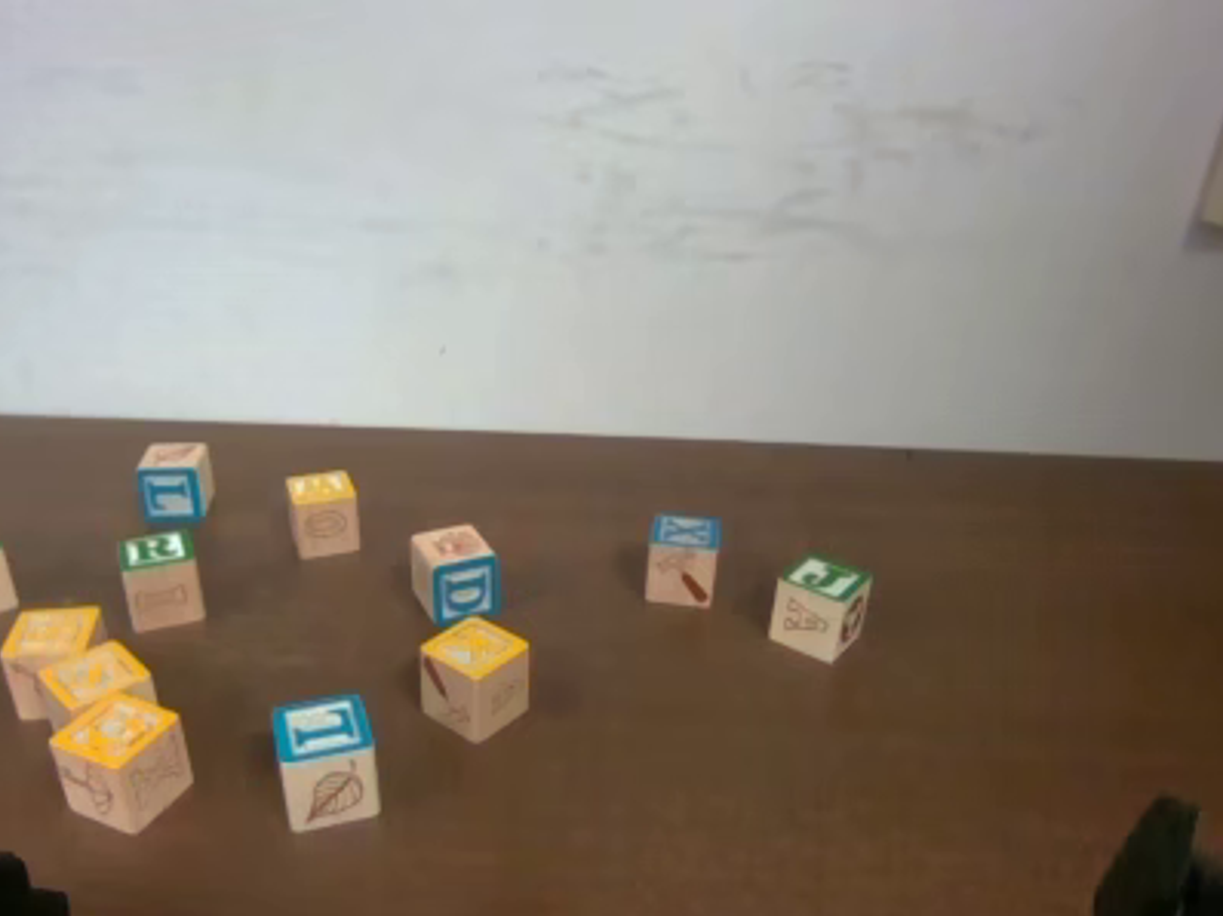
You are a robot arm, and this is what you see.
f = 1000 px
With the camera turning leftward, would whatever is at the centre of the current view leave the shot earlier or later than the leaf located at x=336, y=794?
earlier

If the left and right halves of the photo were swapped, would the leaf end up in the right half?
yes

